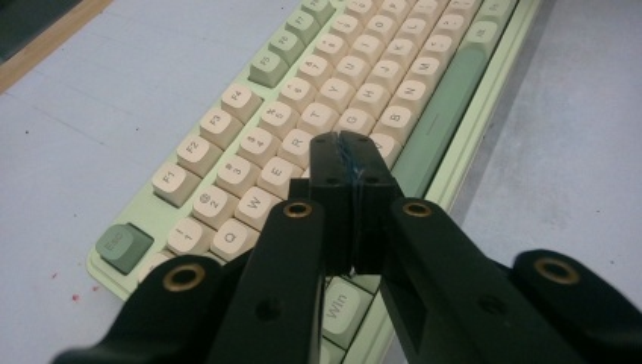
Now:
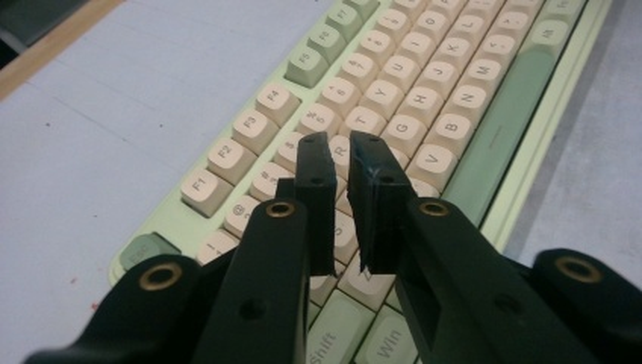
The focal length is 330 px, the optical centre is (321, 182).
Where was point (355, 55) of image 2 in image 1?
[311, 56]
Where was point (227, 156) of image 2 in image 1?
[195, 151]
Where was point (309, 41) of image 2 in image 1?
[270, 46]
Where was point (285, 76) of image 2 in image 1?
[249, 78]
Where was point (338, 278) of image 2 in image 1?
hidden
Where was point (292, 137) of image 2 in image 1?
[254, 132]
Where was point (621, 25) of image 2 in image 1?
[550, 25]
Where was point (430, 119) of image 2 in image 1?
[378, 111]
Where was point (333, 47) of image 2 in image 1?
[292, 50]
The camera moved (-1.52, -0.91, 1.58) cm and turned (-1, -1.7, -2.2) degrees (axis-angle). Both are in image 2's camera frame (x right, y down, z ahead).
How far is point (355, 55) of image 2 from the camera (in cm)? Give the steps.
In image 1: (311, 56)
Lens distortion: small
Corrected for the turn = (311, 56) rotated by (1, 1.7, 2.2) degrees = (326, 49)
Disparity in x = 326 - 355 = -29 px
Pixels from centre = 326 - 321 = 5 px
Depth = (focal length × move right - pixels from centre × move ahead) / disparity = (330 × (-1.52) - 5 × 1.58) / (-29) = (-501.6 - 7.9) / (-29) = -509.5 / (-29) = 17.6 cm
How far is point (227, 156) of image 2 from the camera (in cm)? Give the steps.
In image 1: (195, 151)
Lens distortion: small
Corrected for the turn = (195, 151) rotated by (1, 1.7, 2.2) degrees = (207, 141)
Disparity in x = 207 - 227 = -20 px
Pixels from centre = 207 - 321 = -114 px
Depth = (focal length × move right - pixels from centre × move ahead) / disparity = (330 × (-1.52) - (-114) × 1.58) / (-20) = (-501.6 - (-180.12)) / (-20) = -321.48 / (-20) = 16.1 cm
